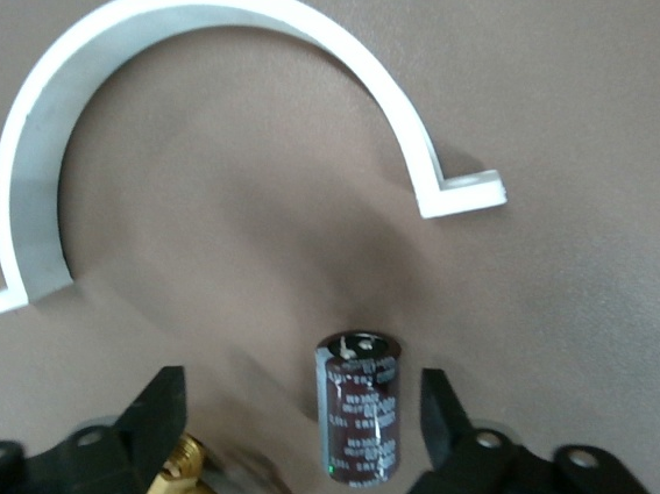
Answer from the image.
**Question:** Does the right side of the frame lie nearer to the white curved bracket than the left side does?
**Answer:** No.

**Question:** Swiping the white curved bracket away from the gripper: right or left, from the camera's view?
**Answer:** Left.

